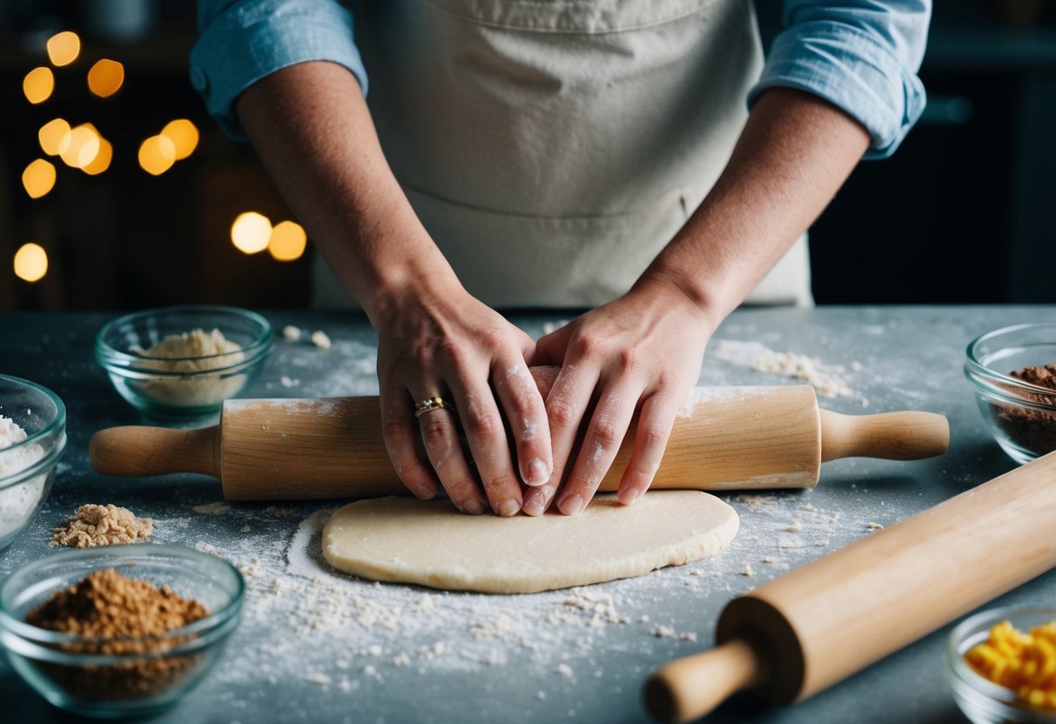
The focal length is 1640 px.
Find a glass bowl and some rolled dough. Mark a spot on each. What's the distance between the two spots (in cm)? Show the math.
Glass bowl: pixel (182, 372), depth ≈ 90.6 cm
Rolled dough: pixel (526, 541), depth ≈ 79.2 cm
Difference across the image ≈ 20.7 cm
Depth difference = 90.6 - 79.2 = 11.4 cm
Straight-line distance = sqrt(difference across the image^2 + depth difference^2) = sqrt(20.7^2 + 11.4^2) = 23.6 cm
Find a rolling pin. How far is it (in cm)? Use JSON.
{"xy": [361, 456], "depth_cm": 83.9}
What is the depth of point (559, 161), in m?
1.027
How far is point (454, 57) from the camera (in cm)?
101.4
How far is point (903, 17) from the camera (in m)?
0.954
